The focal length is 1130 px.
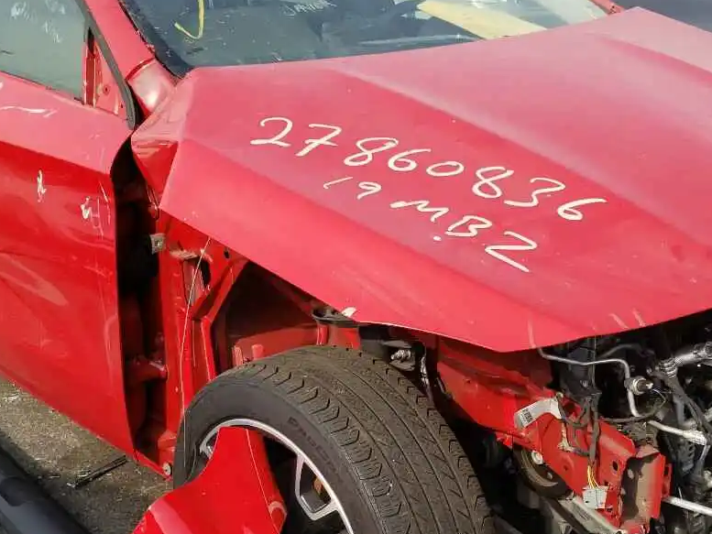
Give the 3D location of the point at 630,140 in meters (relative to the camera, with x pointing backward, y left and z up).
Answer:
(-2.34, -0.57, 0.26)

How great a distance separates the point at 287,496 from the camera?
2.34 m

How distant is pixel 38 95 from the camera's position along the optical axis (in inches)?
114

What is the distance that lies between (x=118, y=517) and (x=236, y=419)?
1216mm

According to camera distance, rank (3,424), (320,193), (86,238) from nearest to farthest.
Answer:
(320,193) < (86,238) < (3,424)

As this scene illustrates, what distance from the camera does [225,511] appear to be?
7.10 feet

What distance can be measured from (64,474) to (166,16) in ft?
5.12

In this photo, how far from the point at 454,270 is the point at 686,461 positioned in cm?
65

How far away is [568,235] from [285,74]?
3.10 feet

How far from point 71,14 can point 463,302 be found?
1.50 meters

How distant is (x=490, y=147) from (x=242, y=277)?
2.18 feet

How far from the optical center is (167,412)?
2.83 metres

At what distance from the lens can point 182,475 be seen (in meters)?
2.49

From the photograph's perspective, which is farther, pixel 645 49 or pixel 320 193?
pixel 645 49

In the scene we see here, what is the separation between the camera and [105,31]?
2.74 m

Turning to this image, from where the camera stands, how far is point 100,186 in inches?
103

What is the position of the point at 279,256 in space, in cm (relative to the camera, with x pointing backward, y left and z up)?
(-211, 14, 2)

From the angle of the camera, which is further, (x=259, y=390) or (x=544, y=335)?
(x=259, y=390)

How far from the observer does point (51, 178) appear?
2773 millimetres

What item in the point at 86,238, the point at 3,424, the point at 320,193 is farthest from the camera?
the point at 3,424

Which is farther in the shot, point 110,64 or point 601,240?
point 110,64

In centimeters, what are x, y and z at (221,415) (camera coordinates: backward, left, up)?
(-232, 27, -31)

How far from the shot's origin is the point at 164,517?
83.9 inches
